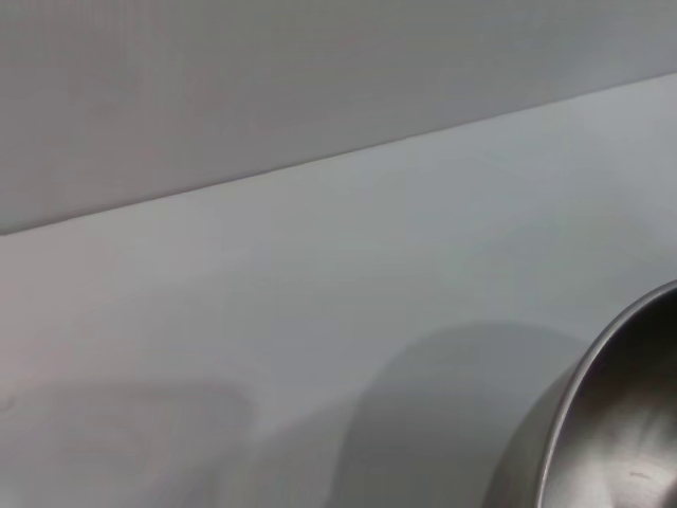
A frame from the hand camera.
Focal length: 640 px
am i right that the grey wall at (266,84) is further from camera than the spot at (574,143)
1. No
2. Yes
1. No
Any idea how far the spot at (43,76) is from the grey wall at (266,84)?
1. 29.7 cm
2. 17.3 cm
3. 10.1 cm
3. 10.1 cm
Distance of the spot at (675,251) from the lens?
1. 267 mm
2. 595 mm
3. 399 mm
3. 399 mm
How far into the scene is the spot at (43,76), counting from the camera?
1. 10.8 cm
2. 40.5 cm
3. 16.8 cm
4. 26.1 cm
4. 26.1 cm
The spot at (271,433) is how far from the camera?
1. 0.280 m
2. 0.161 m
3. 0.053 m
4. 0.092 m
1. 0.280 m
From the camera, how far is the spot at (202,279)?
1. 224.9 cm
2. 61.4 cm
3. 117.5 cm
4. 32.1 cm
4. 32.1 cm
